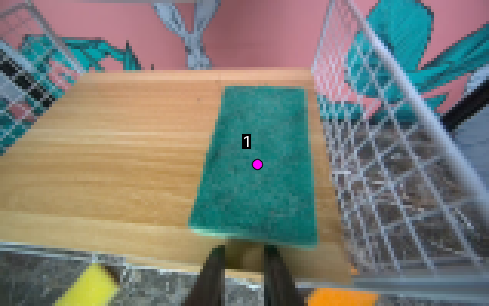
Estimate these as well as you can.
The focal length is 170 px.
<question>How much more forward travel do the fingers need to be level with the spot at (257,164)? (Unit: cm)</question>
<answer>Estimated 3 cm.</answer>
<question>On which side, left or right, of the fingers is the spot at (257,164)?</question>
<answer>The answer is right.</answer>
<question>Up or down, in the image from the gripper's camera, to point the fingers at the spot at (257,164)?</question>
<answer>Shift up.</answer>
